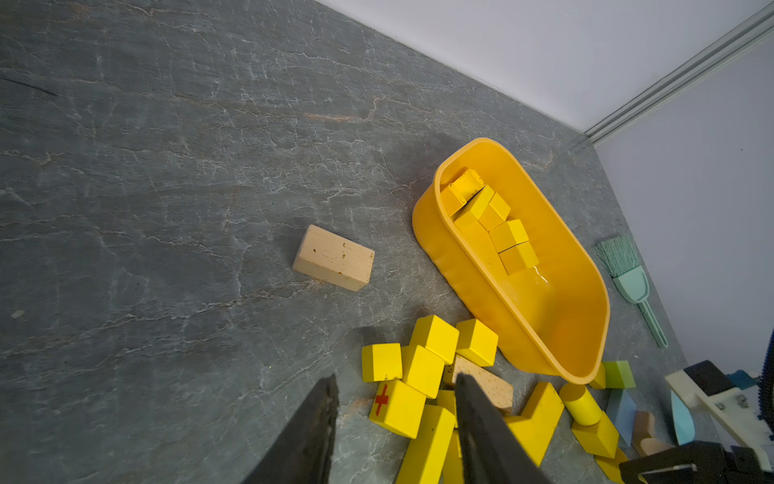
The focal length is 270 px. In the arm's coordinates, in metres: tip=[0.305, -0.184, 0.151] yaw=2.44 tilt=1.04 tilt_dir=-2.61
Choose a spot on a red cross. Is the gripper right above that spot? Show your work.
Red cross: pixel (381, 399)
Spot straight below the gripper: (302, 391)
Error right in the picture: about 0.058 m
Error up in the picture: about -0.006 m
Picture right, in the arm's axes = (cos(yaw), sin(yaw)) = (cos(2.44), sin(2.44)) = (-0.764, 0.645)
Picture up, in the arm's axes = (-sin(yaw), cos(yaw)) = (-0.645, -0.764)
Move = error right * picture right + error up * picture up = 0.058 * (-0.764, 0.645) + (-0.006) * (-0.645, -0.764) = (-0.040, 0.042) m
Goal = tip + move = (0.305, -0.184) + (-0.040, 0.042) = (0.265, -0.142) m
Distance to move = sqrt((-0.040)^2 + 0.042^2) = 0.058 m
Lined up (within 0.02 m)? 0.058 >= 0.02, so no
